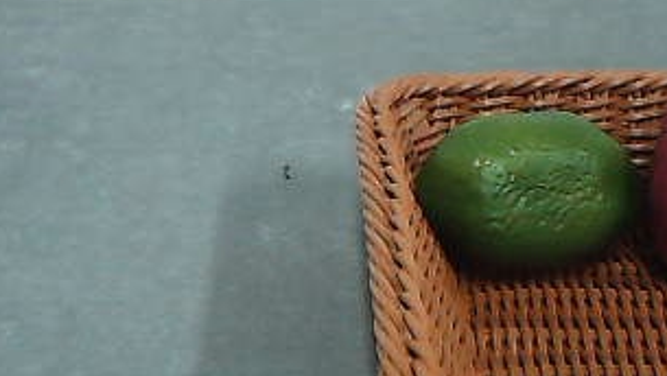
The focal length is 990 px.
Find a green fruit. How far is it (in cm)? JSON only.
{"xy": [519, 191], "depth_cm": 34.0}
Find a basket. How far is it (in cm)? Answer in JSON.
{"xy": [495, 368], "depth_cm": 32.4}
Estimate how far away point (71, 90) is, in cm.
56.9
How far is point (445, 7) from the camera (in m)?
0.700
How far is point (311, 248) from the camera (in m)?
0.413
